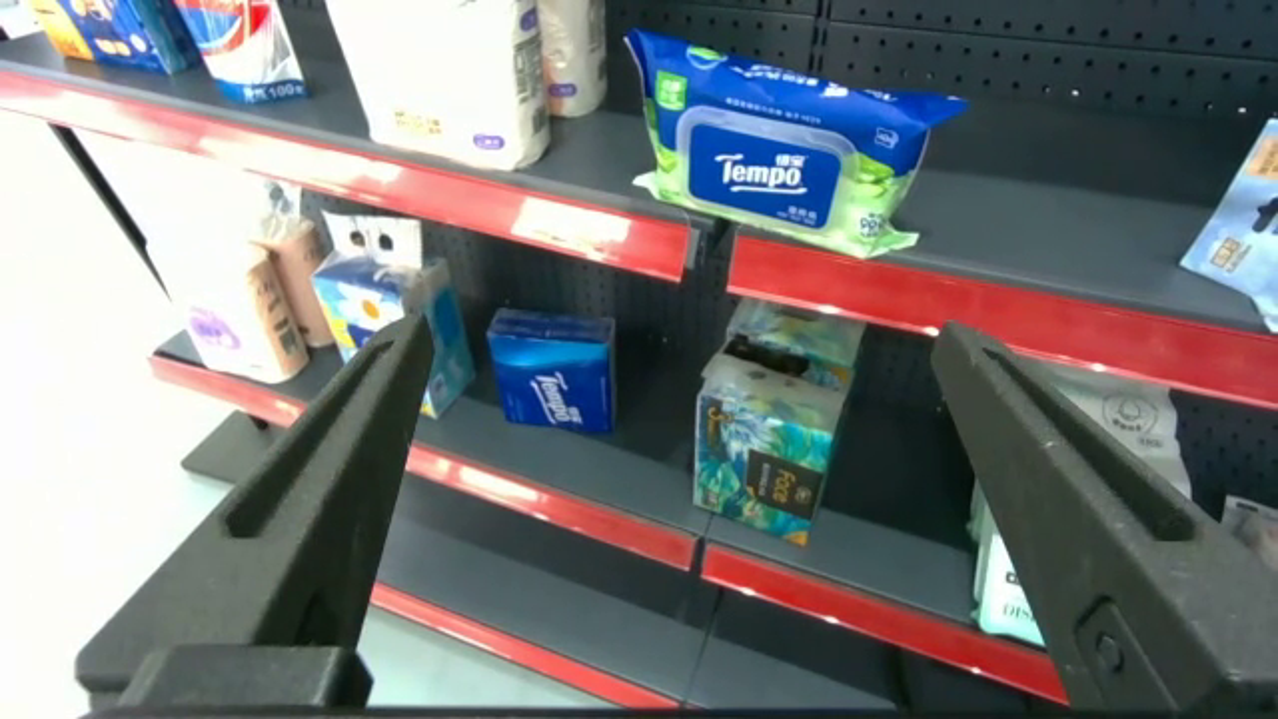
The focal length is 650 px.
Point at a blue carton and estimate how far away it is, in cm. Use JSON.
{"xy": [554, 370], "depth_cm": 80.0}
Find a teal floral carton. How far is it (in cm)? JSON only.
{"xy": [777, 432], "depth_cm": 61.9}
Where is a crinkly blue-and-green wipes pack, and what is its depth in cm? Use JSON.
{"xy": [787, 138], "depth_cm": 39.0}
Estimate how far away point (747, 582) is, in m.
0.73
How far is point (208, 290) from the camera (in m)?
0.91
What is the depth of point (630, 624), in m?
1.11
